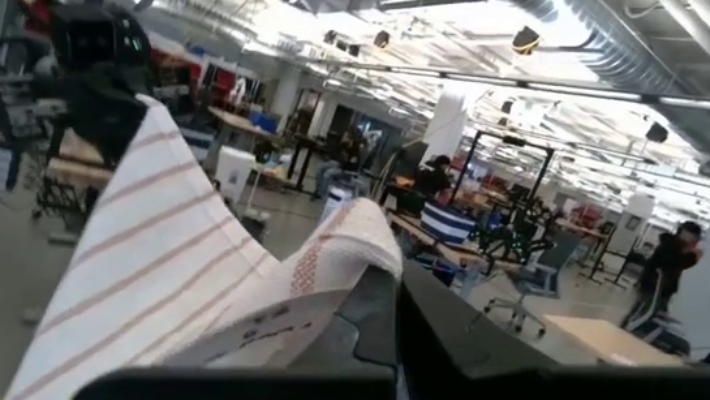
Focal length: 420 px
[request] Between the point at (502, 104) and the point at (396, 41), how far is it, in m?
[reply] 1.651 meters
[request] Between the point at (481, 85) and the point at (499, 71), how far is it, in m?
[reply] 0.299 meters
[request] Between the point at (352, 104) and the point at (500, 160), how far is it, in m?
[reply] 2.105 meters
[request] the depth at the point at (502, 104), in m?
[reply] 5.568 meters
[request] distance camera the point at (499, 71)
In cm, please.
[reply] 560.2 centimeters
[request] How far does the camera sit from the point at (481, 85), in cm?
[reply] 561.6 centimeters
